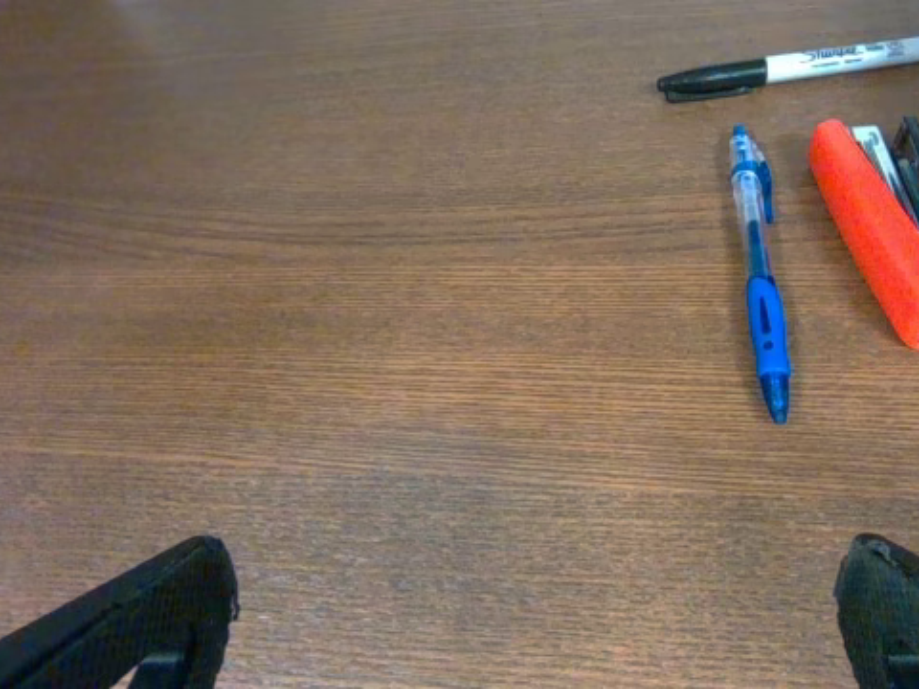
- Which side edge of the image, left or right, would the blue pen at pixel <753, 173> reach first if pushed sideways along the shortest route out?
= right
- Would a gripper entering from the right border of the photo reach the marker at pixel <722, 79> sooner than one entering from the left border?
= yes
